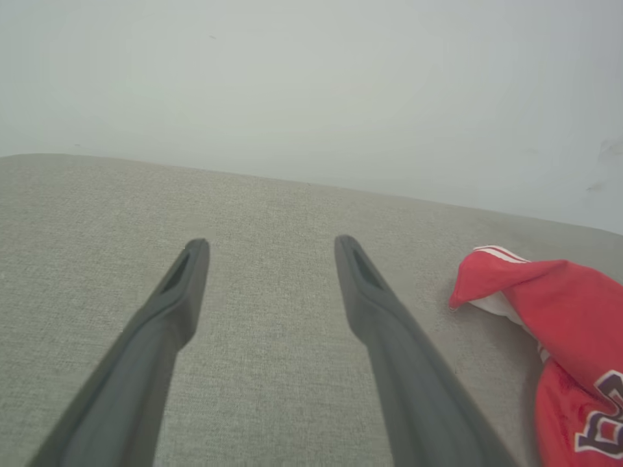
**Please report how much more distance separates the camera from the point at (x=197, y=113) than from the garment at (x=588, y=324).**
35.8 cm.

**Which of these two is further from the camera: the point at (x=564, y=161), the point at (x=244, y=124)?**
The point at (x=564, y=161).

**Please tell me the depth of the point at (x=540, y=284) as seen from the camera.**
24.5 cm.

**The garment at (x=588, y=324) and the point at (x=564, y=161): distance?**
63.5 cm.

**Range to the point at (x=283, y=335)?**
24.1 cm.

